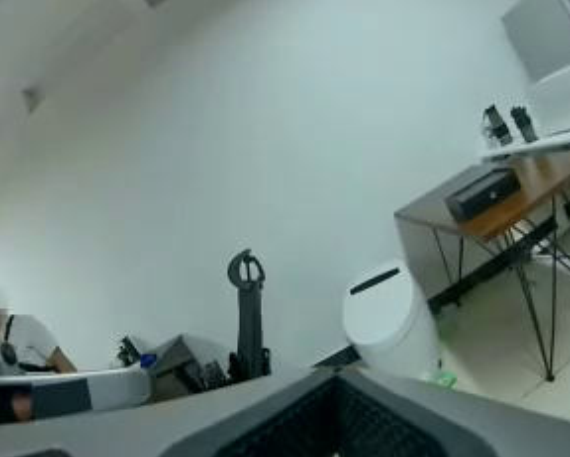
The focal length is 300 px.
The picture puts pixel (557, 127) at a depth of 97 centimetres.
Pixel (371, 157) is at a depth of 167 centimetres.
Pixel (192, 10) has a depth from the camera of 168 centimetres.
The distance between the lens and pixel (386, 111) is 163 centimetres.
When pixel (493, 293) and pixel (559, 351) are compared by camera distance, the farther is pixel (493, 293).
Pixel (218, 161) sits 177 centimetres from the camera.
